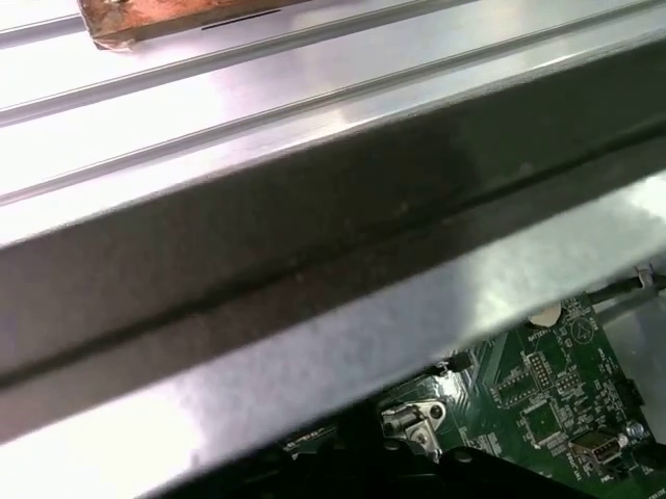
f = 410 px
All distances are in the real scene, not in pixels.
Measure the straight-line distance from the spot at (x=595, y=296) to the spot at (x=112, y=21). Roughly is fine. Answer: About 289 mm.
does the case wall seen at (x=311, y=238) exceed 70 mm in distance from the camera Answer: No.
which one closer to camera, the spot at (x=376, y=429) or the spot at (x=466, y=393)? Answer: The spot at (x=376, y=429).
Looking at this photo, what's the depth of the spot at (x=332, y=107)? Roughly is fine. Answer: About 221 mm.
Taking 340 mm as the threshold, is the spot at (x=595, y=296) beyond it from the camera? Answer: No.
